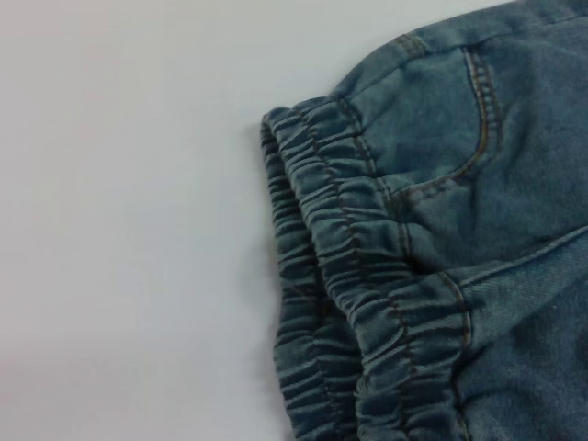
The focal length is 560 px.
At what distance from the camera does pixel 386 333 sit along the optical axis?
0.734ft

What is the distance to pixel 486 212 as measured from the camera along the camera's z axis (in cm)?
26.9

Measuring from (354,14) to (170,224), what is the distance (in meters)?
0.169

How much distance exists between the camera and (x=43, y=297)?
265mm

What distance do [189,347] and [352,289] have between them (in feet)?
0.252

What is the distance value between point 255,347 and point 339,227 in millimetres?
65

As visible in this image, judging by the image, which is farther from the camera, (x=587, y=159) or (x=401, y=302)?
(x=587, y=159)

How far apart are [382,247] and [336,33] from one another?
0.146 meters

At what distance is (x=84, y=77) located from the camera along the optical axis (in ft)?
1.063

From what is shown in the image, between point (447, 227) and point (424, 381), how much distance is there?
7.5 centimetres

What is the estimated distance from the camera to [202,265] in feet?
0.878

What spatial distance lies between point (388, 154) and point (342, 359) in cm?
10.6

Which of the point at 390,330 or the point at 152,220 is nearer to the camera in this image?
the point at 390,330

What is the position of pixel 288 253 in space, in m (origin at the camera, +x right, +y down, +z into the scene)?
(0.000, 0.014, 0.261)

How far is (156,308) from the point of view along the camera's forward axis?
0.850ft

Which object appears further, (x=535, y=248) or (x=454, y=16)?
(x=454, y=16)

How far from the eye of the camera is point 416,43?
309 millimetres

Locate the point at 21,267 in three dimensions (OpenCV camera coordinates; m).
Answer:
(-0.128, 0.021, 0.272)

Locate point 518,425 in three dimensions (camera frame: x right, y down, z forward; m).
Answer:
(0.093, 0.082, 0.228)

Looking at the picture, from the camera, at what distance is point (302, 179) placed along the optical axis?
0.268 meters

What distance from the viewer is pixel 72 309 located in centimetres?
26.1
